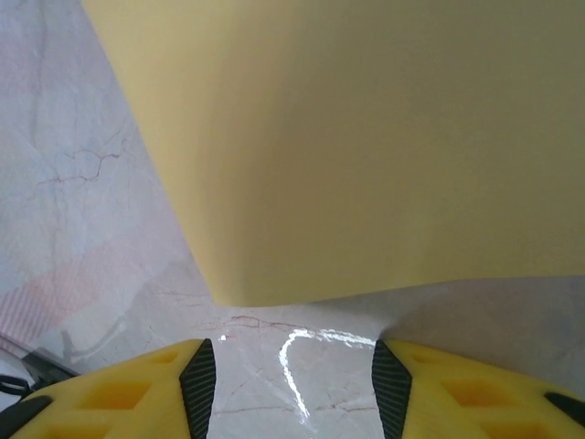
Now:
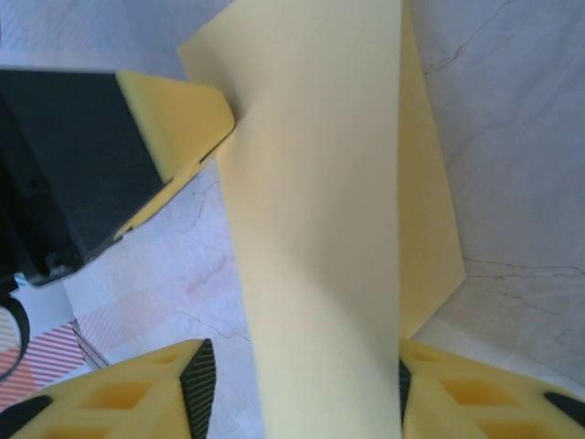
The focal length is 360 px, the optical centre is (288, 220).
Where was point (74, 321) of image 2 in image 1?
out of view
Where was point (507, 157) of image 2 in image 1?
out of view
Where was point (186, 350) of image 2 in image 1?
on the gripper
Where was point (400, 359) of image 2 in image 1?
on the gripper
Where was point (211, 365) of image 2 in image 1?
on the gripper
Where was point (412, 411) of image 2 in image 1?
on the gripper
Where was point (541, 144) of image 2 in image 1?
out of view
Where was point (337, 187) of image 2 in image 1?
out of view
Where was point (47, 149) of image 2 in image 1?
out of view
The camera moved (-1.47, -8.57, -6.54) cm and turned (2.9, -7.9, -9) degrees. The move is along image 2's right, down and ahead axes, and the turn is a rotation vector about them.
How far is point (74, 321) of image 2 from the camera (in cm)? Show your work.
In image 1: out of view, so can't triangulate
Depth by eye ~ 59.8 cm
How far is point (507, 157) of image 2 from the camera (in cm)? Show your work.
In image 1: out of view, so can't triangulate
Depth by eye ~ 8.0 cm
